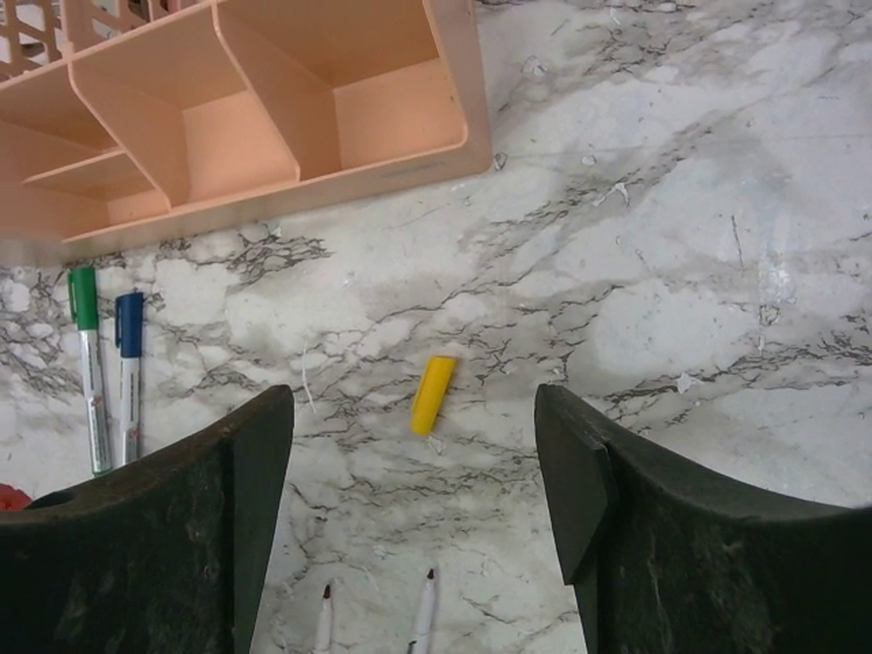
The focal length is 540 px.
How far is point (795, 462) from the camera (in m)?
0.221
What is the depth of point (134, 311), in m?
0.333
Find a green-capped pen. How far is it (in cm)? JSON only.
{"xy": [83, 278], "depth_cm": 34.5}
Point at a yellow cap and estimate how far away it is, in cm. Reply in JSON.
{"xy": [440, 367], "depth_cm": 26.4}
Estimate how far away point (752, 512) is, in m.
0.059
